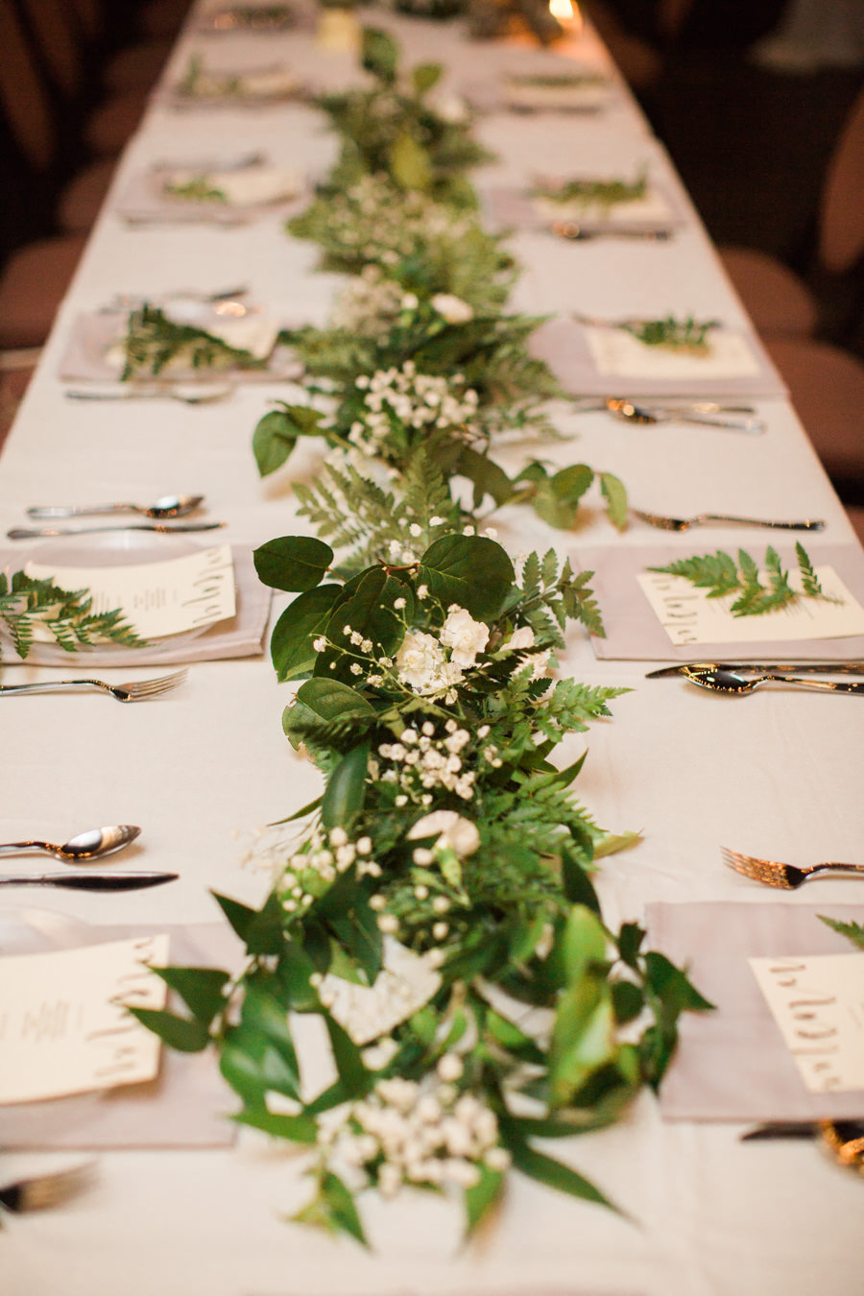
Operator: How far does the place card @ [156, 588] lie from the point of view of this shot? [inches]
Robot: Roughly 42.7 in from the viewpoint.
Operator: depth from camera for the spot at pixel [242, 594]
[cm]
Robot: It's roughly 107.9 cm from the lens.
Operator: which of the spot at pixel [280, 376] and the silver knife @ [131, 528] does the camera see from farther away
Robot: The spot at pixel [280, 376] is more distant.
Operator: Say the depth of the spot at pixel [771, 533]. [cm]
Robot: I'd estimate 117.4 cm.
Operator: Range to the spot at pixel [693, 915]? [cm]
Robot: Close to 86.9 cm.
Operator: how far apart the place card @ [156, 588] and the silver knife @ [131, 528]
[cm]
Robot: ~10.1 cm
